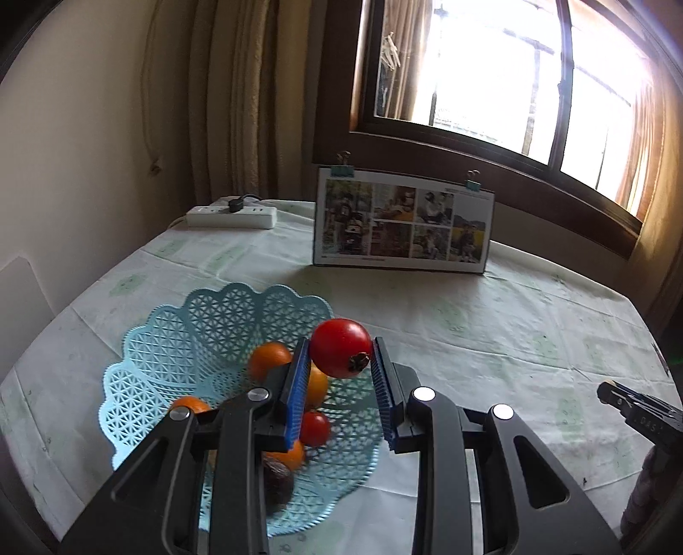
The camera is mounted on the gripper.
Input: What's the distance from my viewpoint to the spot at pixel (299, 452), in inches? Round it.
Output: Around 6 in
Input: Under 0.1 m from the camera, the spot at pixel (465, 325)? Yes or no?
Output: No
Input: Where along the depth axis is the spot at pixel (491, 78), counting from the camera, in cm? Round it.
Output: Around 61 cm
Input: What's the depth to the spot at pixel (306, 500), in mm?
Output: Around 114 mm
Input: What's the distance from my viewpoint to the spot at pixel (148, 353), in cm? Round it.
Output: Around 18 cm
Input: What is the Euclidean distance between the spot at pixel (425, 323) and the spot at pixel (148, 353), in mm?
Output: Around 296 mm
